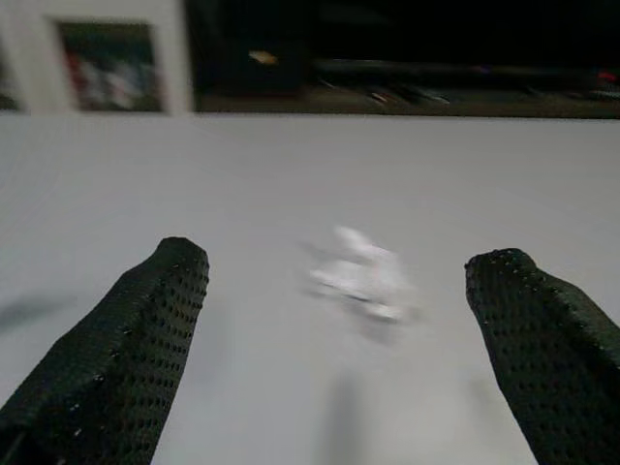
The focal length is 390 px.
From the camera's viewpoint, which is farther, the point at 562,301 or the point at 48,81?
the point at 48,81

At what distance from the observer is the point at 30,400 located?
0.052 m

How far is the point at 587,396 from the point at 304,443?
6.31 inches

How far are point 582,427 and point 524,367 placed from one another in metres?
0.015

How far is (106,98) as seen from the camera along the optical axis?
3.352 ft

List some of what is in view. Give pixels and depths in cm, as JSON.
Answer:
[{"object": "crumpled white paper scrap", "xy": [360, 275], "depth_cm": 28.4}]

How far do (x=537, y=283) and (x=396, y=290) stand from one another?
0.188 m

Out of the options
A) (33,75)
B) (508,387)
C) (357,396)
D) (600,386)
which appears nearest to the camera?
(600,386)

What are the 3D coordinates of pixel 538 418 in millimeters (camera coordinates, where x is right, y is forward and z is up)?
(42, 73, -36)

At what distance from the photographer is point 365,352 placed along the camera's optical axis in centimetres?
24.1

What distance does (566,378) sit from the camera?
0.066 m

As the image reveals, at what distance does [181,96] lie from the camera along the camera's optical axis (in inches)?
39.40

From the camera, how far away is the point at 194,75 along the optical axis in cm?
102.0

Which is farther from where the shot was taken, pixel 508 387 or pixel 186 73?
pixel 186 73

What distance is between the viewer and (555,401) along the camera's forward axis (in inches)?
2.69

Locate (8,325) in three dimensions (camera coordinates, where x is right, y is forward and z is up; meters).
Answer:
(-0.195, 0.248, -0.064)

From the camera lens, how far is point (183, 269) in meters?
0.083
